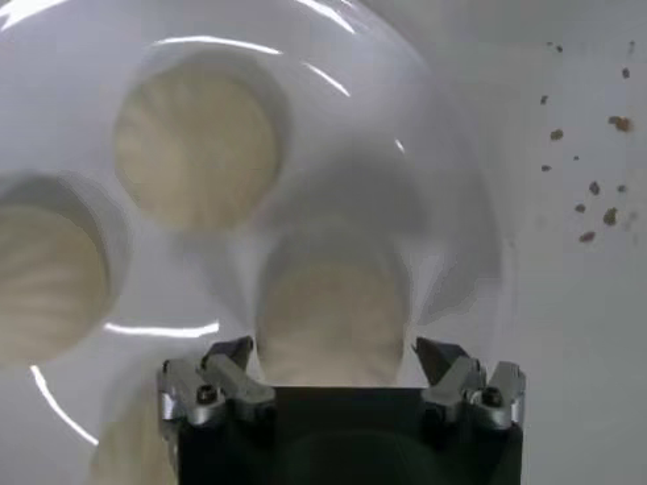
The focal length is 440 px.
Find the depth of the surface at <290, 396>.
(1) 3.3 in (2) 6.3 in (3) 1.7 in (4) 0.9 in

2

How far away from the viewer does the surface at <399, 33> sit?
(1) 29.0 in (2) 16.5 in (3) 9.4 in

3

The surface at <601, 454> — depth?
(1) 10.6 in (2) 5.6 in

1

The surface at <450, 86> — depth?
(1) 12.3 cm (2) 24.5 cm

2

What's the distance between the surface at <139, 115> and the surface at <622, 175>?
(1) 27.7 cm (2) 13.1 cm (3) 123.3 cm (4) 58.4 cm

1

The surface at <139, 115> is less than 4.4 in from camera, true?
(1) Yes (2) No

2

